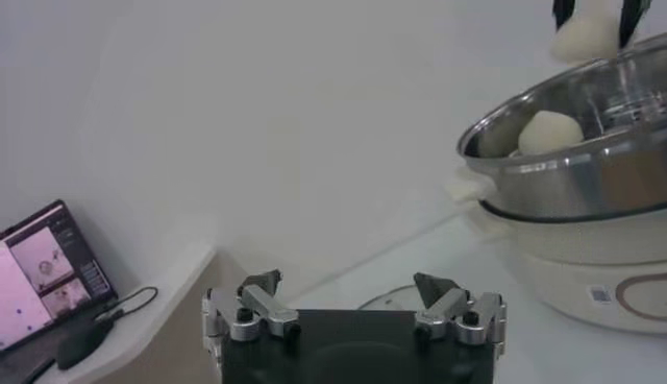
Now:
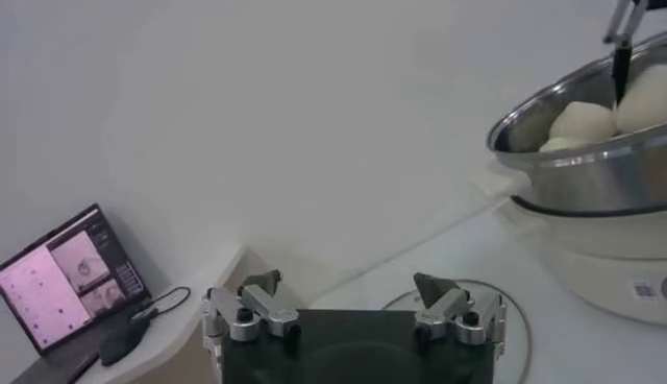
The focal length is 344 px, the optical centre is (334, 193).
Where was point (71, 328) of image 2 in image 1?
[30, 329]
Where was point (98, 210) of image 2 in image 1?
[63, 206]
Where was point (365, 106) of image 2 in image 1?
[342, 108]
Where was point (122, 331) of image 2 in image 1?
[82, 332]
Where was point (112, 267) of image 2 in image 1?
[76, 266]
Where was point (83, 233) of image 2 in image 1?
[46, 229]
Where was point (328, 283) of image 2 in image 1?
[302, 285]
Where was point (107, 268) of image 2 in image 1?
[71, 267]
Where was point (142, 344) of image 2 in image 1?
[102, 347]
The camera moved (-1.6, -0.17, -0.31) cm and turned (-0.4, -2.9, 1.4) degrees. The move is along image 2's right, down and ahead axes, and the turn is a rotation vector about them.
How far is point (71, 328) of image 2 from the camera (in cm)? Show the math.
Match in image 1: (30, 329)
Lens distortion: small
Corrected for the turn = (30, 329) rotated by (0.4, 2.9, -1.4) degrees = (64, 328)
Shift in x = 64 − 71 = -7 px, too small to triangulate
Depth ≈ 83.2 cm
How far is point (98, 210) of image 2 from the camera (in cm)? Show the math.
Match in image 1: (63, 206)
Lens distortion: small
Corrected for the turn = (63, 206) rotated by (0.4, 2.9, -1.4) degrees = (91, 209)
Shift in x = 91 − 98 = -7 px, too small to triangulate
Depth ≈ 76.7 cm
